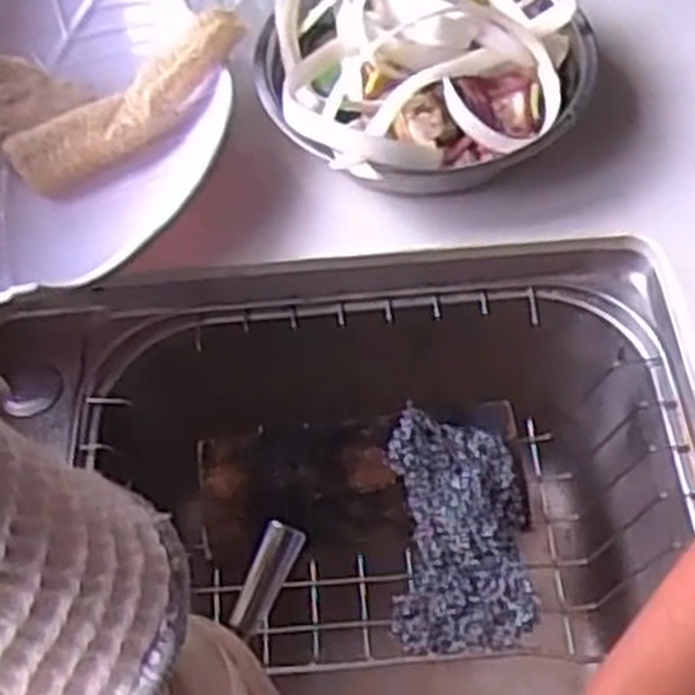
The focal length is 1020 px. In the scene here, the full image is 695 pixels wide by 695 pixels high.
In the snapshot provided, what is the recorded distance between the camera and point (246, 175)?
682 millimetres

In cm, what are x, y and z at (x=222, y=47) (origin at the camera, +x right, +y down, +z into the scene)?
(-7.7, -18.3, 62.3)

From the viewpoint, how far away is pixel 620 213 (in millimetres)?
611

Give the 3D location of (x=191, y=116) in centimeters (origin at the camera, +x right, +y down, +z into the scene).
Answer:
(-10.1, -14.9, 65.9)

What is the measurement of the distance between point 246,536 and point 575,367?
23.0 centimetres

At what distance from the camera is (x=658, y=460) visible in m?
0.58

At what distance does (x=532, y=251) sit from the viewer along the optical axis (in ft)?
2.02

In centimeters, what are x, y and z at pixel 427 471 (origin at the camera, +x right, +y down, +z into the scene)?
(4.8, 7.5, 62.0)

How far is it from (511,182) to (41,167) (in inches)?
11.15

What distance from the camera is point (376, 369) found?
0.65m

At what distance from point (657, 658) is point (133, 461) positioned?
1.230 ft

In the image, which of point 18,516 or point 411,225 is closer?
point 18,516

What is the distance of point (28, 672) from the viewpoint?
16.3 centimetres

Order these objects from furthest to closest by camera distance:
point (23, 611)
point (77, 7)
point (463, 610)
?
point (77, 7)
point (463, 610)
point (23, 611)

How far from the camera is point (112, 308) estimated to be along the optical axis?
626mm

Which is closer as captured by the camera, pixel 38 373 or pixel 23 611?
pixel 23 611

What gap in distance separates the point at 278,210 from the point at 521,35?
18.3cm

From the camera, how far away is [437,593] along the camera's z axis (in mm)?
584

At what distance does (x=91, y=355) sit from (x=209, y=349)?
72 mm

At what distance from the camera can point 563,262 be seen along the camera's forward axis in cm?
62.1

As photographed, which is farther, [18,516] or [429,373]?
[429,373]

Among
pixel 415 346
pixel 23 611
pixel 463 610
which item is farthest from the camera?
pixel 415 346

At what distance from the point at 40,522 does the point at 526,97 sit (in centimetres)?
51.2
